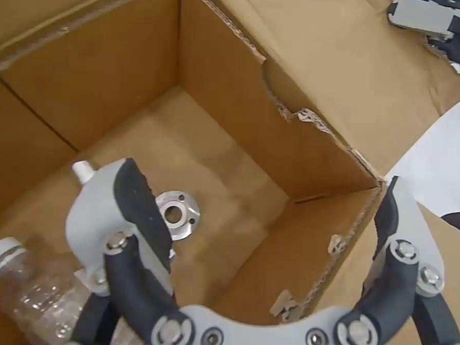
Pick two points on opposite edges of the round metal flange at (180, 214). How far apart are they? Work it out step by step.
True size ≈ 5.3 cm
Edges: (170, 191), (190, 233)
Size in the image = √((190 − 170)² + (233 − 191)²) = 47 px
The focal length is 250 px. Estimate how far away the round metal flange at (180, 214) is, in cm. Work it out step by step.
Distance from the camera = focal length × true size / size in the image = 250 × 5.3 / 47 = 28.2 cm
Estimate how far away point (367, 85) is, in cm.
20.6
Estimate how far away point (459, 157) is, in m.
1.510
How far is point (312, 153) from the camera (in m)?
0.239
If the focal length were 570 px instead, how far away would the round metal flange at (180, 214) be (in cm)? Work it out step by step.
Distance from the camera = focal length × true size / size in the image = 570 × 5.3 / 47 = 64.3 cm
